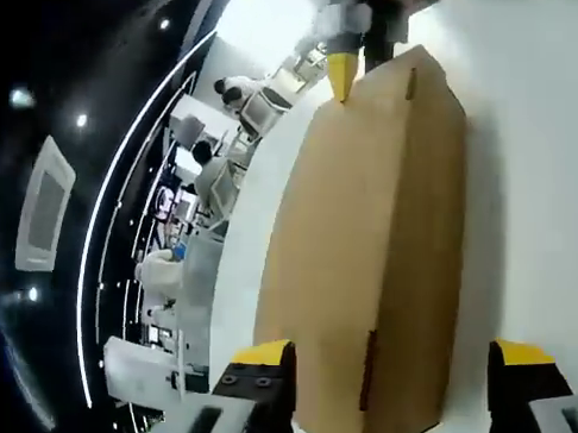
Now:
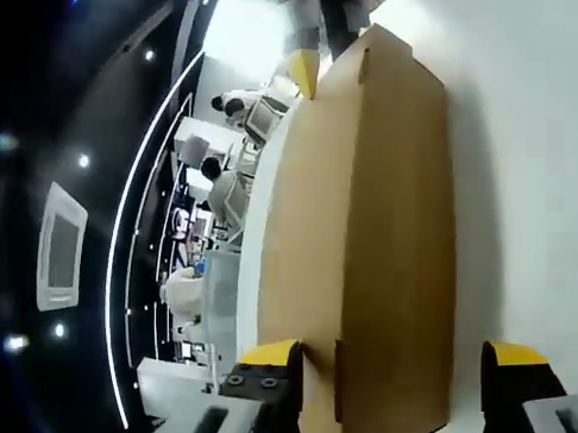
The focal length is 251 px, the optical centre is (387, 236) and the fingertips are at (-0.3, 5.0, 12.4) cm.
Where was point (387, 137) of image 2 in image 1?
[420, 153]
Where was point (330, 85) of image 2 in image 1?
[365, 93]
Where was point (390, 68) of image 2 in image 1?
[429, 89]
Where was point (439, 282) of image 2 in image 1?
[447, 288]
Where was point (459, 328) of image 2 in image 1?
[459, 333]
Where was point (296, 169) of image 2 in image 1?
[320, 168]
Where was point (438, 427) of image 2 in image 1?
[433, 425]
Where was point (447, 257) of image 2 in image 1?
[454, 265]
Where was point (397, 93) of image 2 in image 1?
[431, 113]
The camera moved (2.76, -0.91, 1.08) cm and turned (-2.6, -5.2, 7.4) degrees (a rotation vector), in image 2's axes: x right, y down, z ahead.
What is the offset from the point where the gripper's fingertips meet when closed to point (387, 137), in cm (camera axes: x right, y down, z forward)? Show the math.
Same point in image 1: (420, 153)
Lens distortion: small
Corrected for the turn = (420, 153) rotated by (2.6, 5.2, -7.4) degrees = (432, 134)
Parallax in x = 432 − 387 = 45 px
Pixels from centre = 432 − 387 = 45 px
Depth = (focal length × move right − pixels from centre × move ahead) ÷ parallax = (251 × 2.76 − 45 × 1.08) ÷ 45 = (692.76 − 48.6) ÷ 45 = 644.16 ÷ 45 = 14.3 cm
Right of the camera ≈ 0.0 cm
Down from the camera ≈ -5.9 cm
From the fingertips = (right, down, depth) − fingertips = (0.0, -5.9, 14.3) − (-0.3, 5.0, 12.4) = (0.3, -10.9, 1.9) cm
If I closed now, would that point be between the fingertips? no
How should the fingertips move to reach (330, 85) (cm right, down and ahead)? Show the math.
Same point in image 1: (365, 93)
Lens distortion: too large to triangulate
Depth ≈ 17.3 cm
Right of the camera ≈ -4.7 cm
Down from the camera ≈ -12.2 cm
From the fingertips = (right, down, depth) − fingertips = (-4.7, -12.2, 17.3) − (-0.3, 5.0, 12.4) = (-4.4, -17.2, 4.9) cm
If I closed now, would that point be between the fingertips? no
